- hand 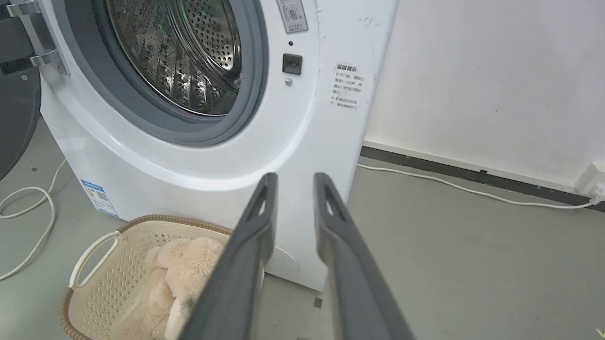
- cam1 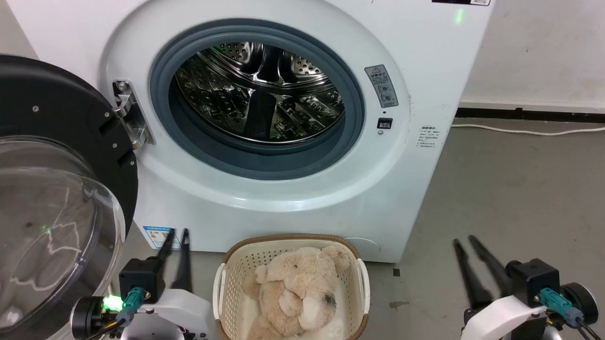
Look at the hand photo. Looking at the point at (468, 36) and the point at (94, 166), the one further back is the point at (468, 36).
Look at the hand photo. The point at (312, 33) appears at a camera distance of 287 millimeters.
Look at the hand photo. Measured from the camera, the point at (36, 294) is 544 millimeters away.
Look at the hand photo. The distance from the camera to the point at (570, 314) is 608 millimeters.
